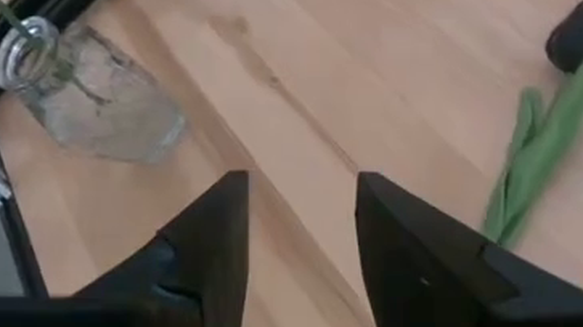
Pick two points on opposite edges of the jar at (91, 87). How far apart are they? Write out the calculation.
Actual size ≈ 6.4 cm
Opposite edges: (52, 135), (121, 52)
Size in the image = √((121 - 52)² + (135 - 52)²) = 108 px
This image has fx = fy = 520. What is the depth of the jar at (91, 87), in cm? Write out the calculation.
Depth = focal length × actual size / size in the image = 520 × 6.4 / 108 = 30.8 cm
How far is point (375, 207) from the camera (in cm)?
9.1
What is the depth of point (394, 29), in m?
0.333
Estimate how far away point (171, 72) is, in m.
0.408
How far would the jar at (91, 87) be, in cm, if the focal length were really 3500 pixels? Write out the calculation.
Depth = focal length × actual size / size in the image = 3500 × 6.4 / 108 = 207.4 cm
